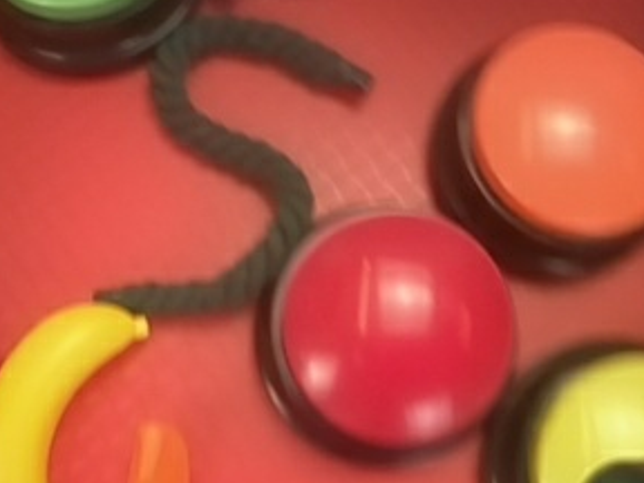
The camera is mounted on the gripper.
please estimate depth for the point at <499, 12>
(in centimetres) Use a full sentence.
The point at <499, 12> lies at roughly 29.1 cm from the camera.
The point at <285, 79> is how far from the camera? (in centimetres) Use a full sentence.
In camera coordinates, the point at <285, 79> has a depth of 27.7 cm.
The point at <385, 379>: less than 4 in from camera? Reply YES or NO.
NO.
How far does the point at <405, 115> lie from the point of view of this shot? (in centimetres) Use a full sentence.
The camera sees the point at <405, 115> at a depth of 27.7 cm.
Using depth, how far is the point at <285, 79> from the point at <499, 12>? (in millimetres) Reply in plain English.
Straight-line distance, the point at <285, 79> to the point at <499, 12>: 87 mm.
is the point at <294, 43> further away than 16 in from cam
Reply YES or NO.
NO.
